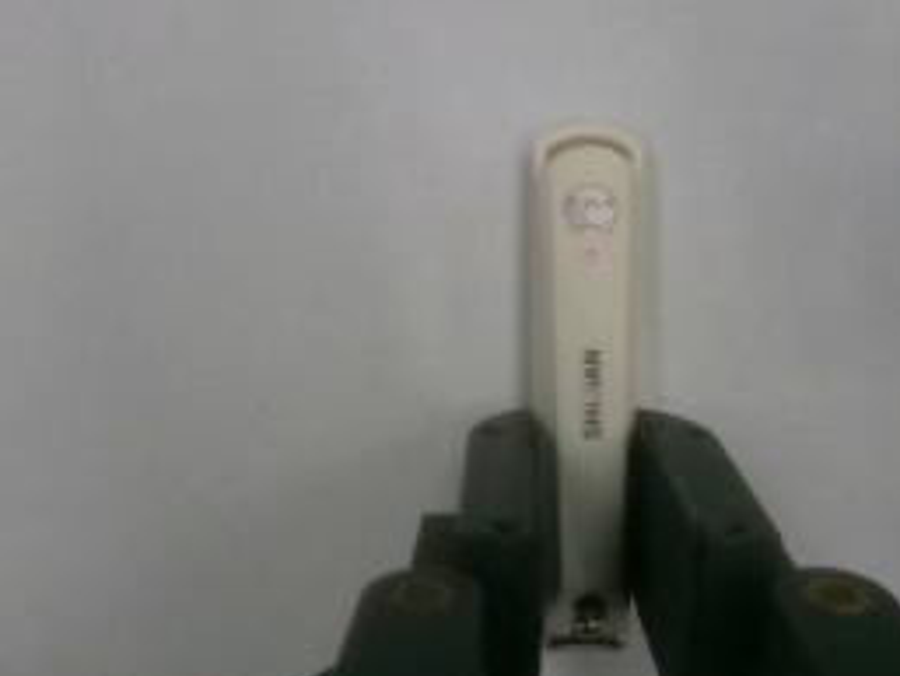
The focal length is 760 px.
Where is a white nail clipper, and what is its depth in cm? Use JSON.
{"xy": [590, 155], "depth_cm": 8.9}
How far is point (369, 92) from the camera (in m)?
0.106
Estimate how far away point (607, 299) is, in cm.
8.6
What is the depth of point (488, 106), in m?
0.107
